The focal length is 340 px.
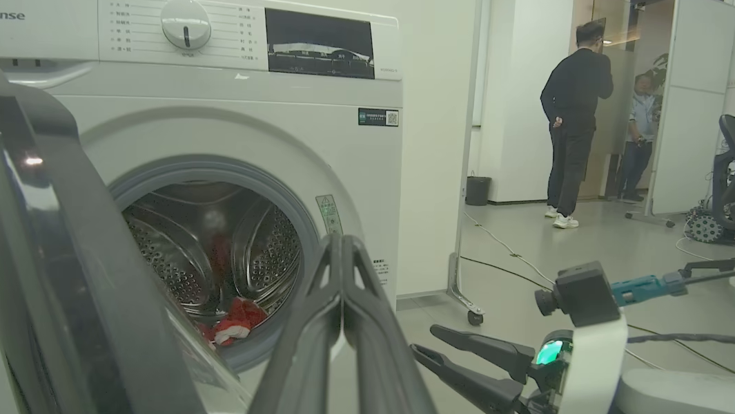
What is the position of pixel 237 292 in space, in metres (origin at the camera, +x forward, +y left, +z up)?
(0.493, 0.191, -0.127)

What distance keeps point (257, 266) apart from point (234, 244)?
0.153 feet

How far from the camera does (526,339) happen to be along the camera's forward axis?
124.8 cm

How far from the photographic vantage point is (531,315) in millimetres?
1433

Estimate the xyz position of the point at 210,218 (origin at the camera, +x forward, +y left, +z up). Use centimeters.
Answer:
(44.9, 21.3, -1.6)

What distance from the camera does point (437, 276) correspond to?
1.27 m

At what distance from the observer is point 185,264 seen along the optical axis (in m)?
0.45

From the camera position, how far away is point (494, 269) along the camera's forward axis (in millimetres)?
1937

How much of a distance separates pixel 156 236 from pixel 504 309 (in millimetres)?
1410

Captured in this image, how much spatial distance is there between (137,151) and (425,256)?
1029 millimetres

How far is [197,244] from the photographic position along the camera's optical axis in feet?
1.47

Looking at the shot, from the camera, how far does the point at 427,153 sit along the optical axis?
3.751 ft

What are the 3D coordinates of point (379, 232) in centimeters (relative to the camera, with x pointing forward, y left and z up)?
(49.8, -1.9, -3.8)

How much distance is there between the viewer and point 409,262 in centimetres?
121.2

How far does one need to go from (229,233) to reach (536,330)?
1.27 m

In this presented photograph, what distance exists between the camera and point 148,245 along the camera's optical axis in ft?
1.41
